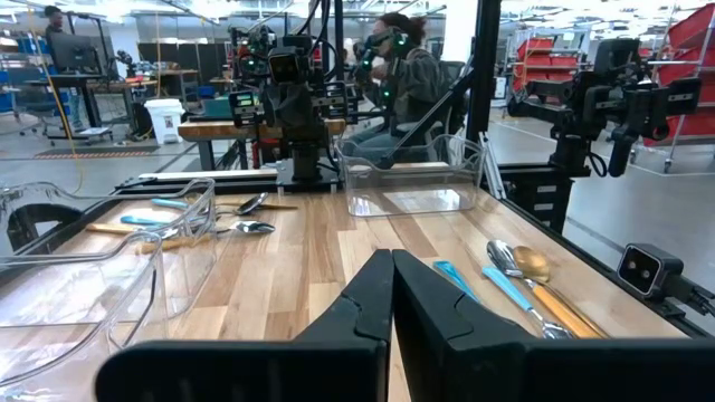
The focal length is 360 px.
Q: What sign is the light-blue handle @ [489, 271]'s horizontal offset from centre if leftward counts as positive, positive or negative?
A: negative
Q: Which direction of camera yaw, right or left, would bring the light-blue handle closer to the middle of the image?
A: right
